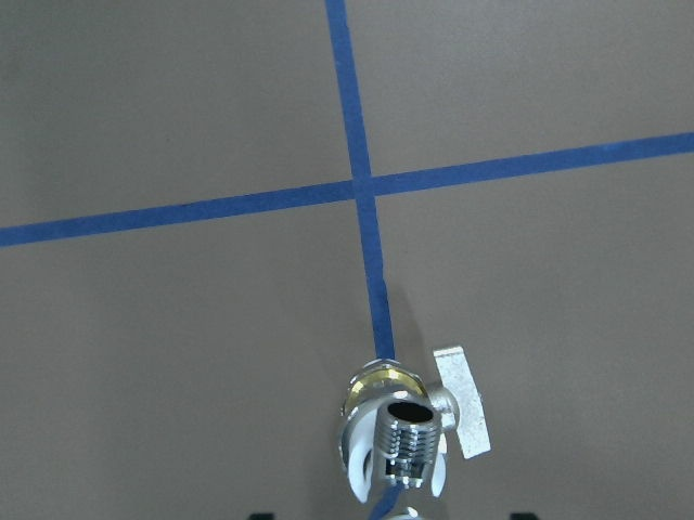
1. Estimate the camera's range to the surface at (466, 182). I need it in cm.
Around 25.8 centimeters.
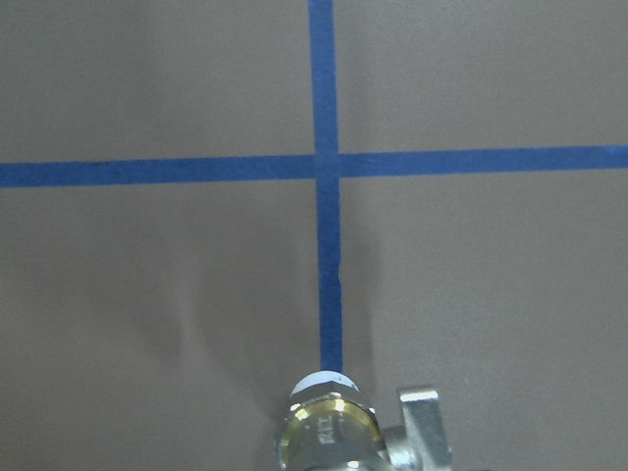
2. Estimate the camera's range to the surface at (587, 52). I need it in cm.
Around 19.2 centimeters.
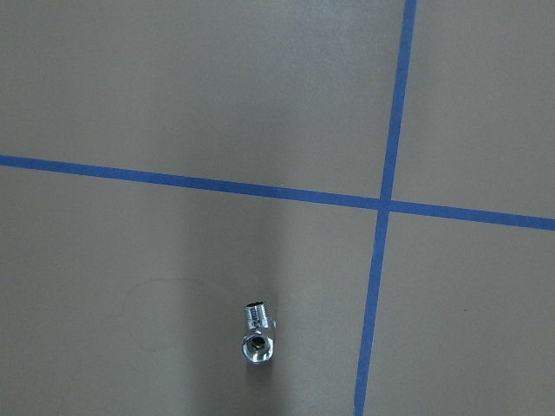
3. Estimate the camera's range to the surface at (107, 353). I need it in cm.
Around 38.2 centimeters.
